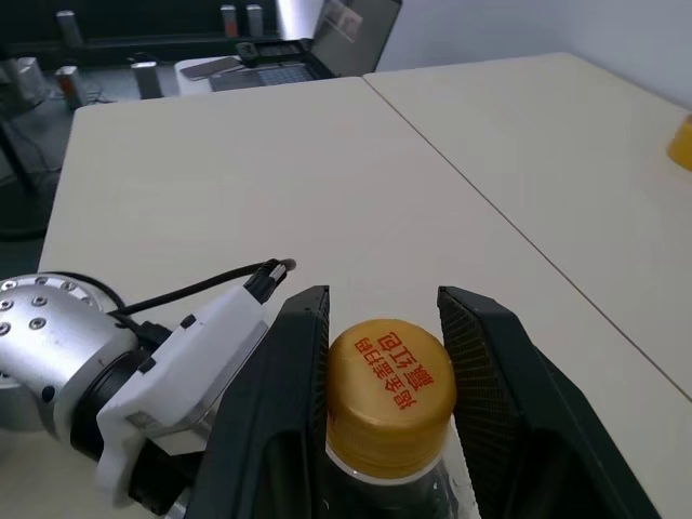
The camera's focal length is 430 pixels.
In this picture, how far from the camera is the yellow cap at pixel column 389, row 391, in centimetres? 7.9 centimetres
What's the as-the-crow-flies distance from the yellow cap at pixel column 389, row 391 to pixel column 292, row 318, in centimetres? 2.3 centimetres
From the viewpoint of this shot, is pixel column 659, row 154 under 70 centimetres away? yes
